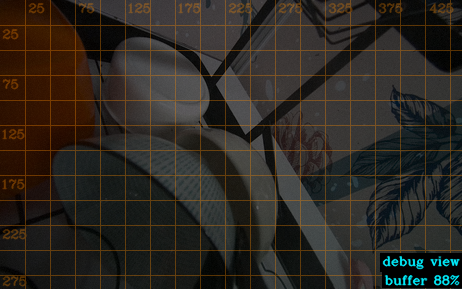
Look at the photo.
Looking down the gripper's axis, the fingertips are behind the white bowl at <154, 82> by 9.6 centimetres.
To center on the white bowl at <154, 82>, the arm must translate left.
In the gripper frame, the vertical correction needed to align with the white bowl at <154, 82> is 6.6 centimetres up.
